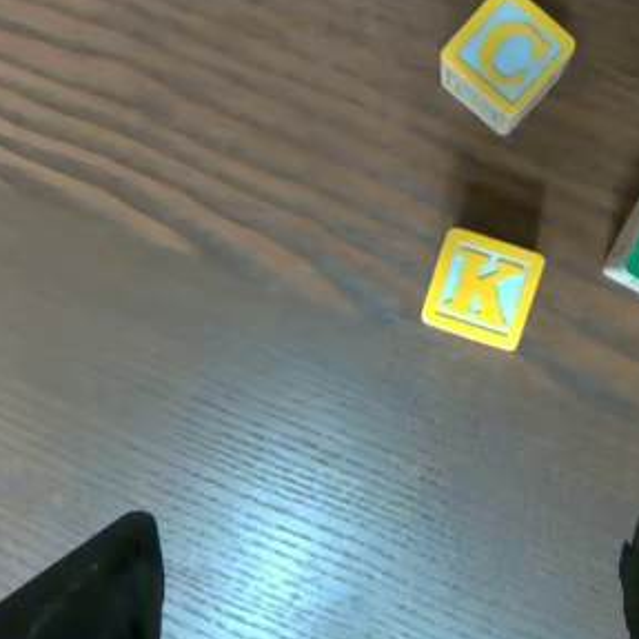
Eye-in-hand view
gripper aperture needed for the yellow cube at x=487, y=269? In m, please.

0.03 metres

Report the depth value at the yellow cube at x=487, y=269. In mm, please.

214 millimetres

